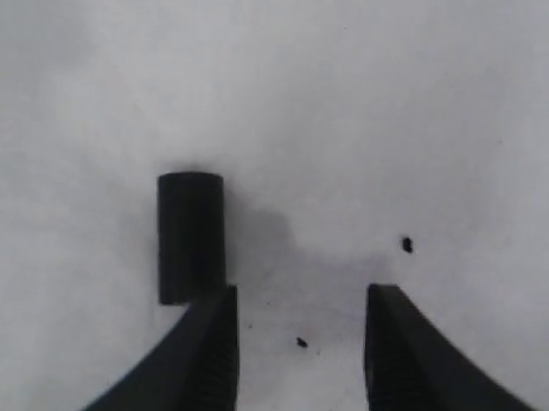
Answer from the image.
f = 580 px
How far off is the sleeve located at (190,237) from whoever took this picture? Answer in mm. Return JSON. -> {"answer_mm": 152}
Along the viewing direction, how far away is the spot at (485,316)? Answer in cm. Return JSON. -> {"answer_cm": 17.0}
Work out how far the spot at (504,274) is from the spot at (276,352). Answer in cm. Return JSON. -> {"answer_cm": 7.0}
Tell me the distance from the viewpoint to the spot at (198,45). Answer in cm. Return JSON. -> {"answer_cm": 17.1}
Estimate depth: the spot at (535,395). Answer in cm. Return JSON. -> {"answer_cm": 16.9}
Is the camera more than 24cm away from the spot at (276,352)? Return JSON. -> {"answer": false}
